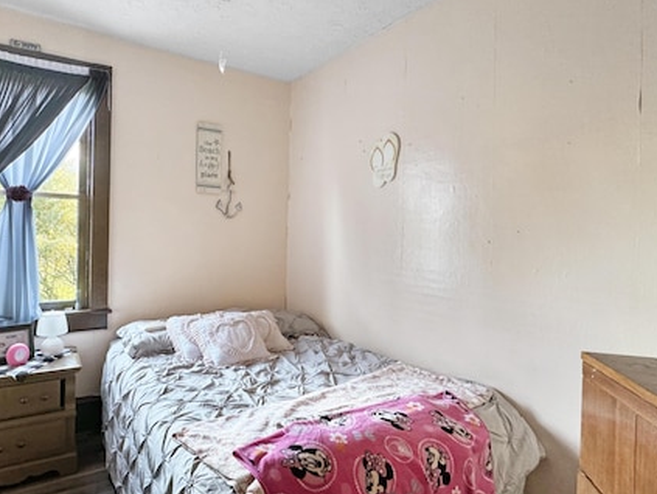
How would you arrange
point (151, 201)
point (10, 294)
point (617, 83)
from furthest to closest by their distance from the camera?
point (151, 201)
point (10, 294)
point (617, 83)

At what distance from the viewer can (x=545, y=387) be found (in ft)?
6.36

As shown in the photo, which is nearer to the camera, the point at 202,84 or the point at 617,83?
the point at 617,83

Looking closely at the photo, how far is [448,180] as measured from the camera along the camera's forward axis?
2280 mm

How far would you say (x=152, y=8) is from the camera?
2.17m

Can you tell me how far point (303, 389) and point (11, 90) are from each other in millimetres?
2435

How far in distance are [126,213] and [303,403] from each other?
1.81 m

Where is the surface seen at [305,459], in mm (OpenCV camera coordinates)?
(-86, 656, 1254)

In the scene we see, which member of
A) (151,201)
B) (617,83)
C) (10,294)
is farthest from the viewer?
(151,201)

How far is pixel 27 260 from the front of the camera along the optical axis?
2155 mm

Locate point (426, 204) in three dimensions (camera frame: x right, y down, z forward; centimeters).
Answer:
(53, -25, 239)

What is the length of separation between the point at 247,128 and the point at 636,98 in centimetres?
240

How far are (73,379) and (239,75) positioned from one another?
2508 millimetres

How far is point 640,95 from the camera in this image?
1.67 metres

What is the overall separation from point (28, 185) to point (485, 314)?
8.91 ft

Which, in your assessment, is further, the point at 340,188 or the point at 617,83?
the point at 340,188

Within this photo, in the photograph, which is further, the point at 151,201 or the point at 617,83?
the point at 151,201

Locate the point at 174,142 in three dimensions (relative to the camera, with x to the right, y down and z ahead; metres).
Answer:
(-1.17, -0.79, 2.81)

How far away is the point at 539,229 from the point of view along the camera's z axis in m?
1.95

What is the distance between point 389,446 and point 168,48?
9.25ft

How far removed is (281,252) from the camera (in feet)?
11.4

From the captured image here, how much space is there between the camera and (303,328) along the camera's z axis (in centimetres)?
301

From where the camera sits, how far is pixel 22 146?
83.8 inches
